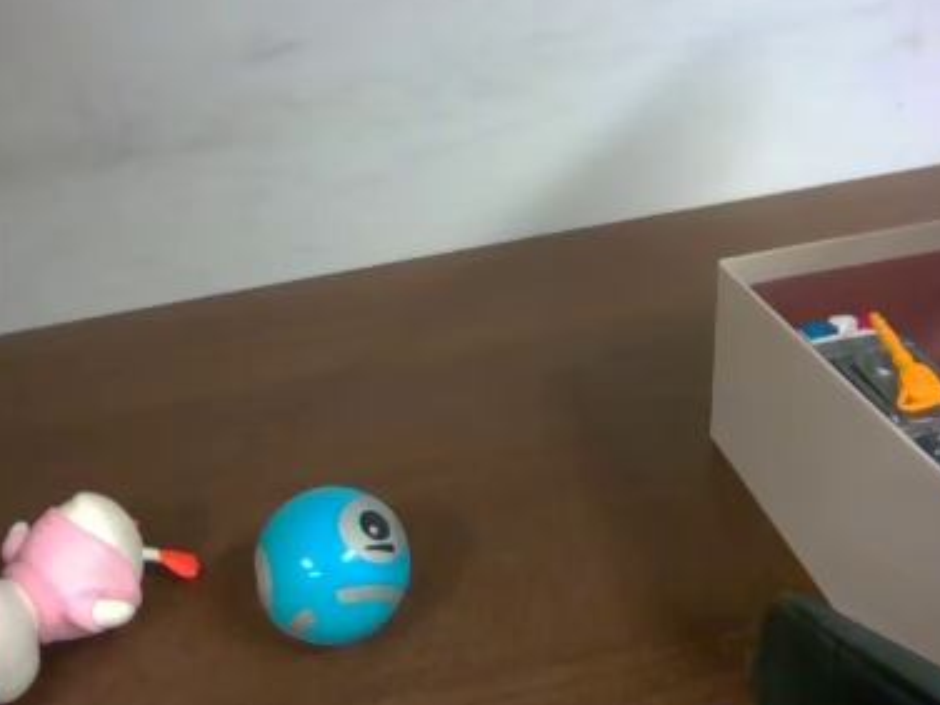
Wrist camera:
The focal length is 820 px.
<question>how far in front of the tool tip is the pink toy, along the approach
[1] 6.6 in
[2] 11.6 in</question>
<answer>[1] 6.6 in</answer>
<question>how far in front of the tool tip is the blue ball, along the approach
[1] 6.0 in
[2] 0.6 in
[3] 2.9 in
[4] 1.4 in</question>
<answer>[1] 6.0 in</answer>
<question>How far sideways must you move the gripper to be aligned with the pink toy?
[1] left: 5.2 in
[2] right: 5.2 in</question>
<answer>[1] left: 5.2 in</answer>
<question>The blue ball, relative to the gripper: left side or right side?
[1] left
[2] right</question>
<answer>[1] left</answer>
